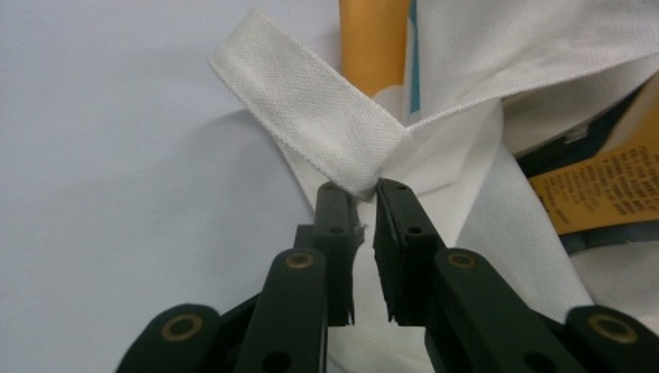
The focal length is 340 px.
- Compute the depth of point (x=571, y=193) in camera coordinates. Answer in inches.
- Roughly 4.8 inches
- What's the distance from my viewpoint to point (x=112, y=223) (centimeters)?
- Roughly 14.4 centimeters
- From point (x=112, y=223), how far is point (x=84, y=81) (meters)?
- Roughly 0.072 meters
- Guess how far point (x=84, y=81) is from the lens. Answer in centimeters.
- Roughly 16.0 centimeters
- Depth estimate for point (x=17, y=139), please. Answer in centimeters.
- Roughly 14.4 centimeters
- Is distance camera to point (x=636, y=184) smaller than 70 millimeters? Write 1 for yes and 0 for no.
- 0
